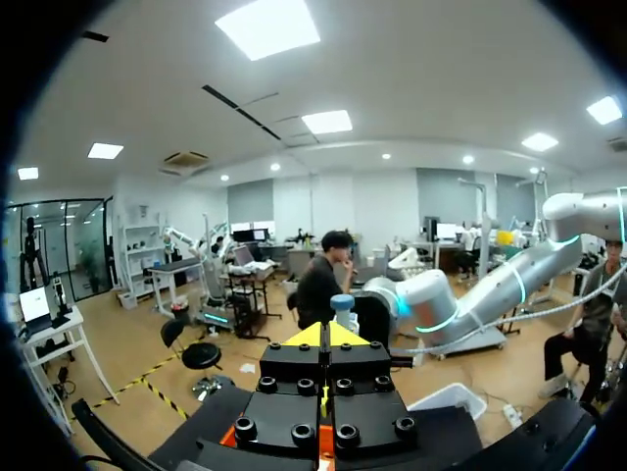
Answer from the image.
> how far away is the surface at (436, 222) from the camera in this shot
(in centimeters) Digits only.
434.3
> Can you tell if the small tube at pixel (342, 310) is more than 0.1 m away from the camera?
yes
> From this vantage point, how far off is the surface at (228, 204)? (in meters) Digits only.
5.601
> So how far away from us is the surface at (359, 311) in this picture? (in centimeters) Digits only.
25.7
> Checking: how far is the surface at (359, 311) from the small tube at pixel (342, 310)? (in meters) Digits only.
0.117
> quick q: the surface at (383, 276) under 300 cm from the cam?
yes
